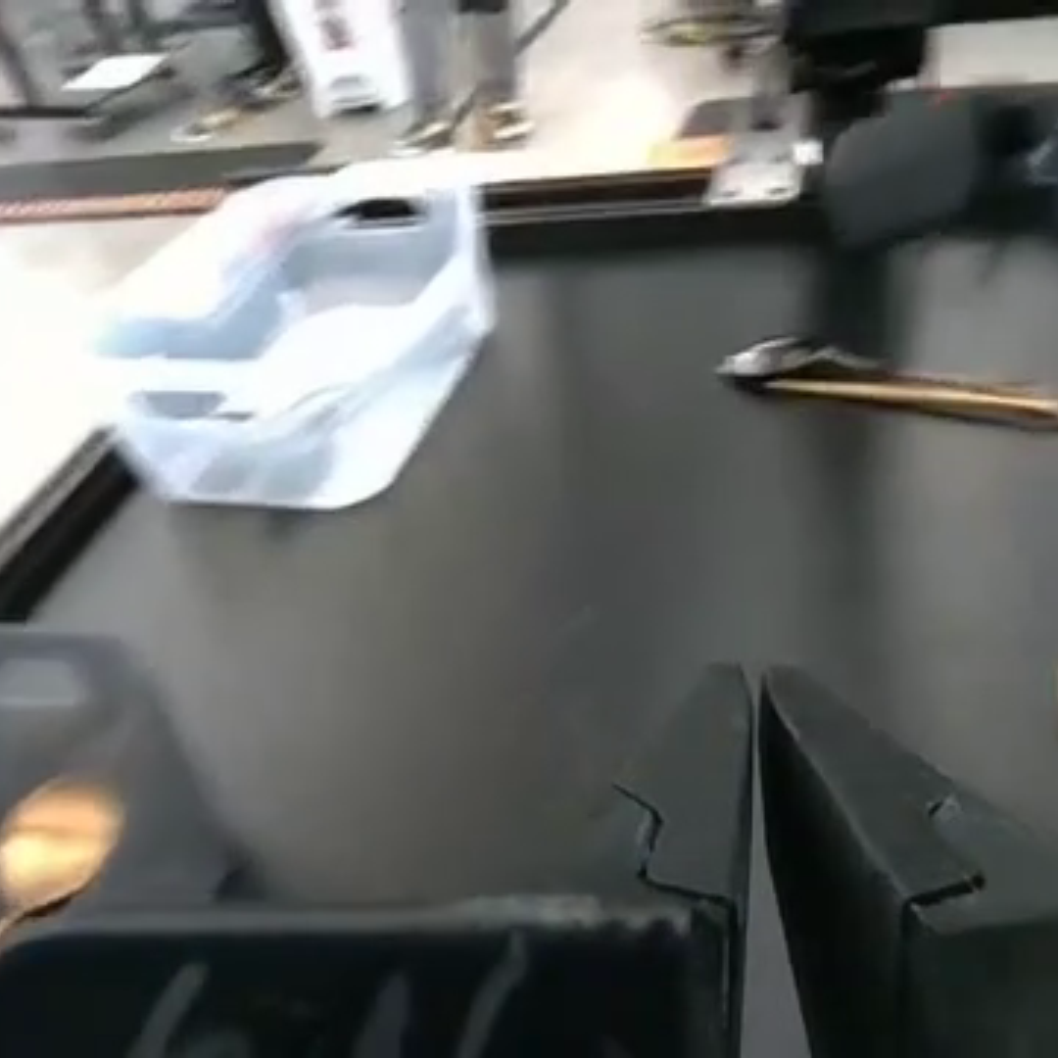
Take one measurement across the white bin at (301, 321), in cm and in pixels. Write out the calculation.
Physical size: about 19.0 cm
Edge pixels: (113, 381), (491, 308)
Apparent size = sqrt((491 - 113)^2 + (381 - 308)^2) = 385 px
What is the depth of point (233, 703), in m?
0.349
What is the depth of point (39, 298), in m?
2.632
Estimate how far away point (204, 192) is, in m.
3.031
